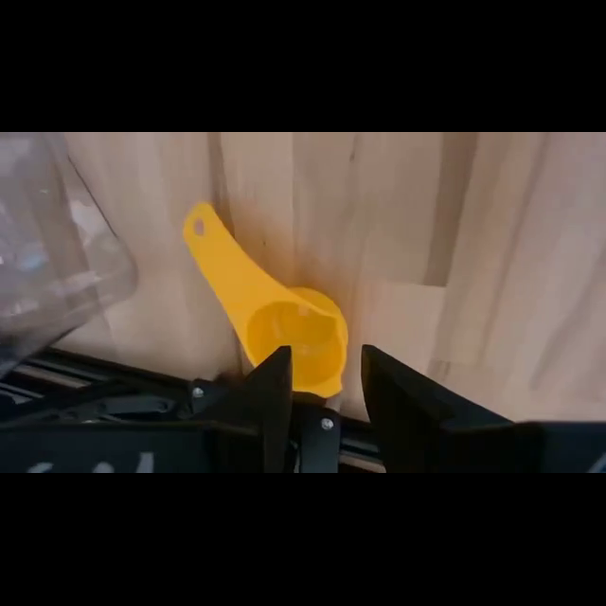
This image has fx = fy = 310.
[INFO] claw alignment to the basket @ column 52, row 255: left: 0.230 m, up: 0.001 m
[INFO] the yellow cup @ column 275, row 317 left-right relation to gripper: left
